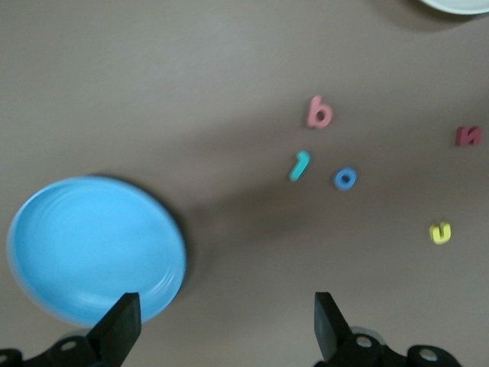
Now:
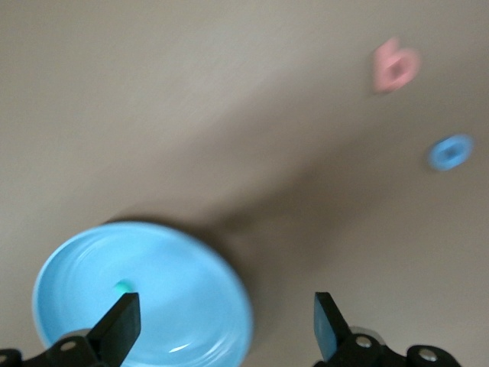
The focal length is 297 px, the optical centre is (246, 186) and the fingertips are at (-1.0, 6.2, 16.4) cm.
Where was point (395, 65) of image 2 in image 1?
[319, 112]
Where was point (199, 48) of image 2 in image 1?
[189, 65]
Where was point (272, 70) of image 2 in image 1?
[240, 94]
